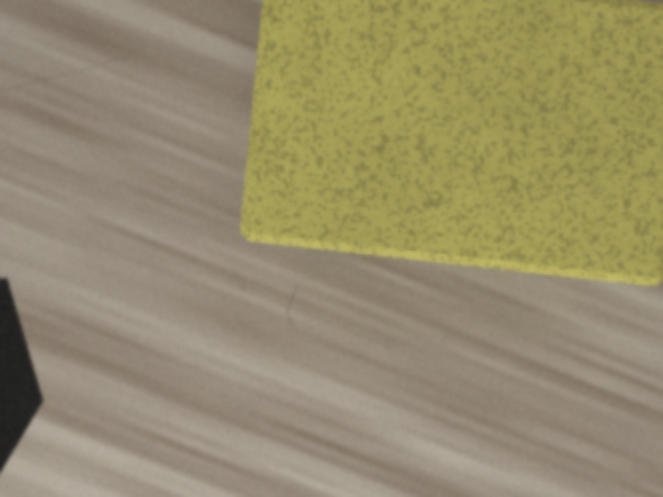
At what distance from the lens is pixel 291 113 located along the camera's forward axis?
6.45 inches

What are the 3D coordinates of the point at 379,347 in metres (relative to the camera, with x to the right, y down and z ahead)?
(0.012, 0.025, 0.197)

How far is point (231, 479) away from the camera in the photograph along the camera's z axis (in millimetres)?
204

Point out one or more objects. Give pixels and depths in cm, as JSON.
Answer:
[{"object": "sponge", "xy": [467, 123], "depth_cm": 16.0}]

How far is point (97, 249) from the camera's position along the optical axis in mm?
201

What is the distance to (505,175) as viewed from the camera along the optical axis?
0.161 m

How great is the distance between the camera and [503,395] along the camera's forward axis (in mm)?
195

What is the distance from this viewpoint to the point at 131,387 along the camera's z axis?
0.204m

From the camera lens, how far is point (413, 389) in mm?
197

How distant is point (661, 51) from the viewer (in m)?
0.155
